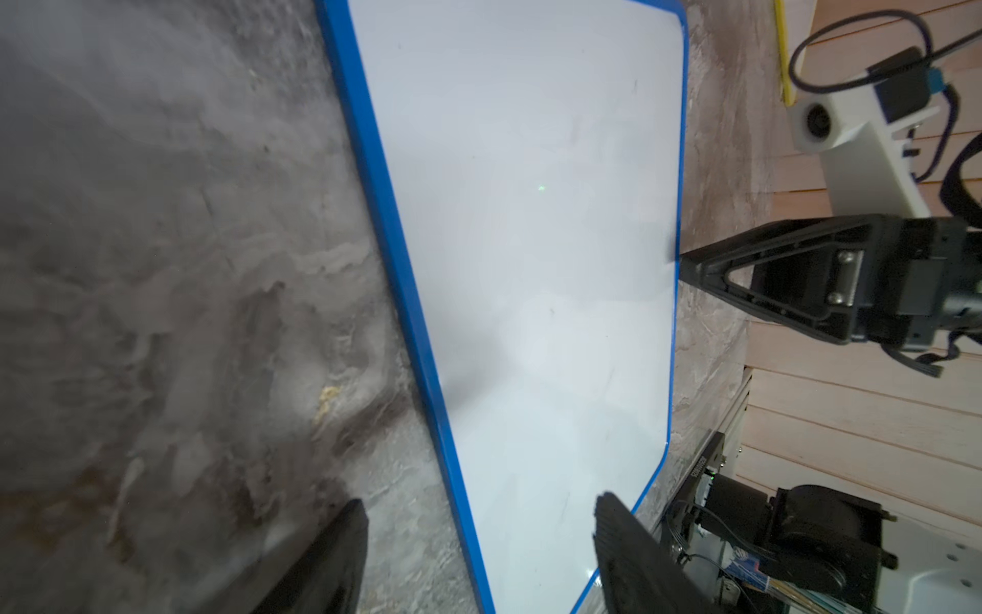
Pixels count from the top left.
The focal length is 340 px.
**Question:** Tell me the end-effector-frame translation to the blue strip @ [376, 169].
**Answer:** 2.6 cm left, 7.9 cm up, 3.0 cm forward

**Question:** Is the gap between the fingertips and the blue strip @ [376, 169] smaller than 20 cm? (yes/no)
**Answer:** yes

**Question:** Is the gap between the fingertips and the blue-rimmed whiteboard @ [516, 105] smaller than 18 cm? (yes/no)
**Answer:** yes

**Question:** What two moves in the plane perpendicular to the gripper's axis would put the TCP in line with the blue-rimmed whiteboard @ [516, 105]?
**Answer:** 1.1 cm right, 9.4 cm up

